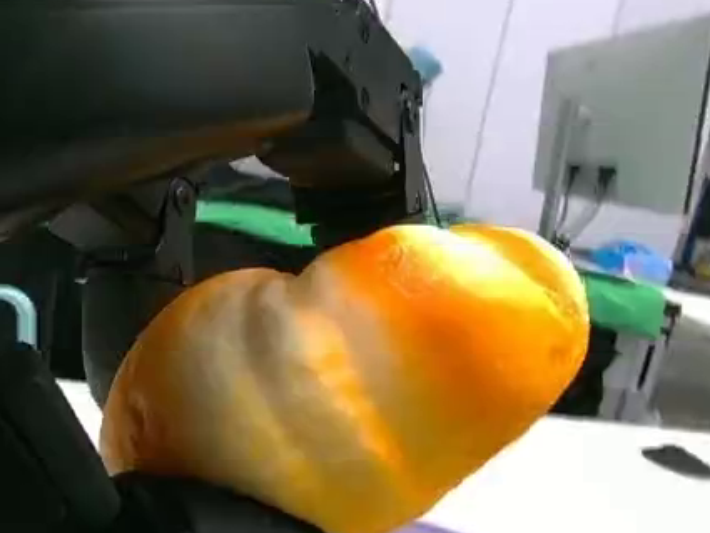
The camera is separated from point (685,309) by one hundred six centimetres.
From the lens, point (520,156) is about two hundred fifteen centimetres away.
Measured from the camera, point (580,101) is one hundred fifty-two centimetres away.
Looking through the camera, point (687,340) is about ninety-seven centimetres away.
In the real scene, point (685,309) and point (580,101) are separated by sixty-four centimetres, point to point.
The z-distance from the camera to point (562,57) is one hundred fifty-eight centimetres.
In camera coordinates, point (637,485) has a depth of forty-eight centimetres.
